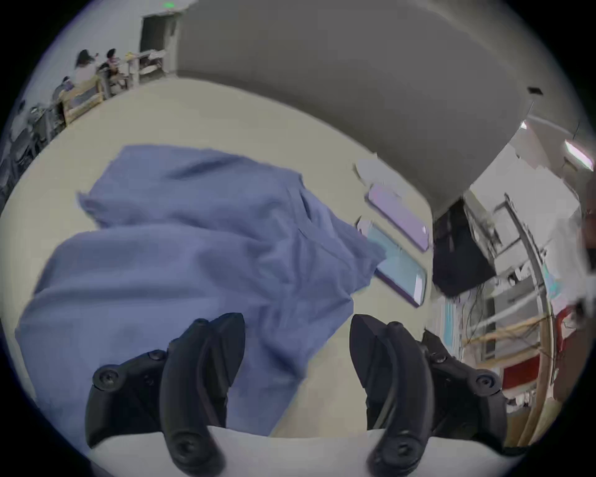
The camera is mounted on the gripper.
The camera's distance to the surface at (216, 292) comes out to 15.7cm.
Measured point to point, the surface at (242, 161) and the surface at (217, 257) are 16.9cm apart.
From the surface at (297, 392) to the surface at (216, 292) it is 13.2cm.
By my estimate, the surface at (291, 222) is 21.9cm from the camera.
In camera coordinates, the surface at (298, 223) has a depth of 22.6cm.
